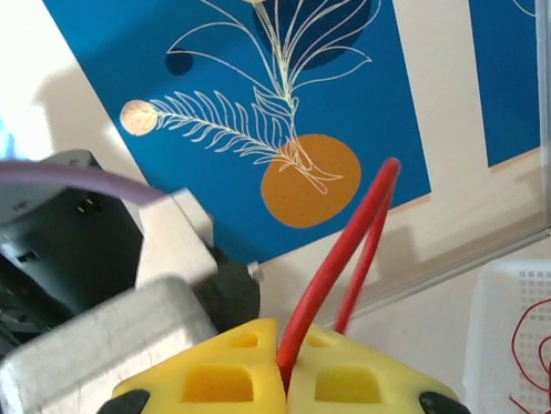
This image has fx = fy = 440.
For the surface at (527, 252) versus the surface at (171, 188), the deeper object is the surface at (527, 252).
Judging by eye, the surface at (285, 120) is 62.5 centimetres from the camera.
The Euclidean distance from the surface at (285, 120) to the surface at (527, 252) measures 47.9 centimetres.
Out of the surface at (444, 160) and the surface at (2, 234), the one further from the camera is the surface at (444, 160).
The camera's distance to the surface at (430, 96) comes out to 65.1 centimetres.
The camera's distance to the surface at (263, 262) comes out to 74.1 centimetres.
